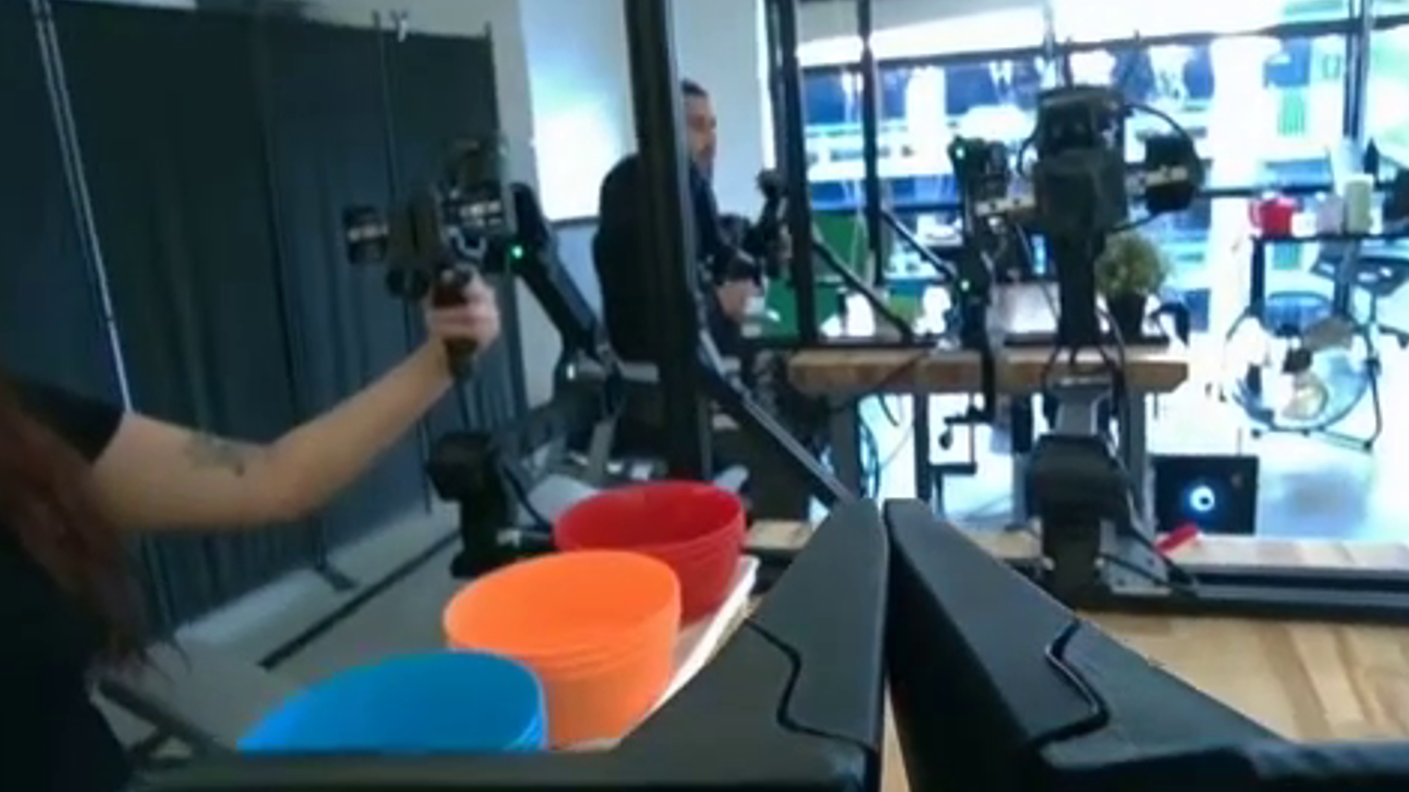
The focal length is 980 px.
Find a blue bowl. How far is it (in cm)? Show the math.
Position in the image: (436, 703)
Endpoints: (282, 706), (543, 700)
Apparent span = √((543 − 282)² + (706 − 700)²) = 261 px
Physical span ≈ 11.3 cm
Depth = focal length × physical span ÷ apparent span = 980 × 11.3 ÷ 261 = 42.4 cm
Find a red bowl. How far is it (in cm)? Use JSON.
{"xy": [622, 520], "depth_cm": 66.6}
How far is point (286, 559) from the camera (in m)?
2.879
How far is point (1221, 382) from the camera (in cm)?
391.9
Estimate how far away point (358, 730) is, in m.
0.442
